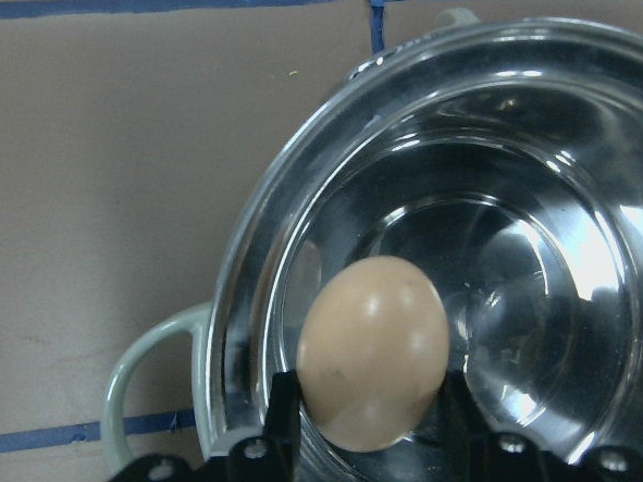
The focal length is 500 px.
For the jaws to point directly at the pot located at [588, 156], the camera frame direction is up.
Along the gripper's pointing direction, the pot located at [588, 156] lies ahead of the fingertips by 9.1 cm.
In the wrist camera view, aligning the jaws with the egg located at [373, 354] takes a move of 0.0 cm right and 2.2 cm up.
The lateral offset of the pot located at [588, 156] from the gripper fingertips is 11.1 cm right.
